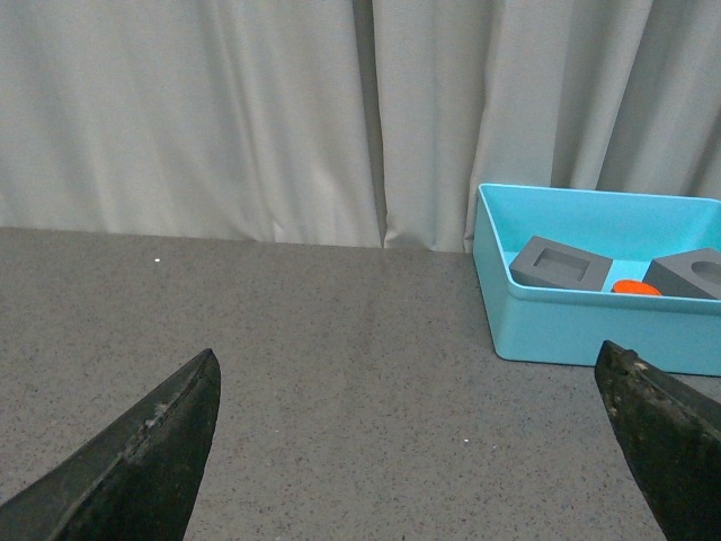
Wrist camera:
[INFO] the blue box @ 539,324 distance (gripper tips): 37.5 centimeters
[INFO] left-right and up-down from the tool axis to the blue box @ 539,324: right by 16.5 centimeters, down by 19.1 centimeters
